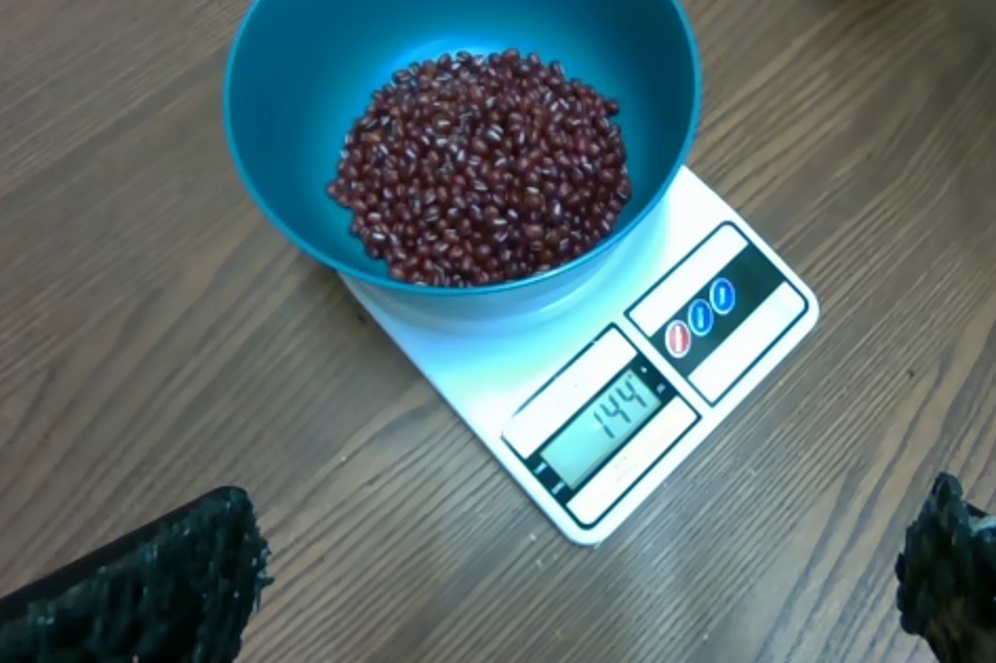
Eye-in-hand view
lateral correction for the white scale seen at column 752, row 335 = Right.
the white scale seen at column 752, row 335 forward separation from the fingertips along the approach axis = 193 mm.
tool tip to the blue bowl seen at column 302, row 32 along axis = 212 mm.
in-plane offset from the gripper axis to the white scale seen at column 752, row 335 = Right by 69 mm, down by 81 mm.
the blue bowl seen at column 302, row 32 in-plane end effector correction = Left by 115 mm, up by 44 mm.
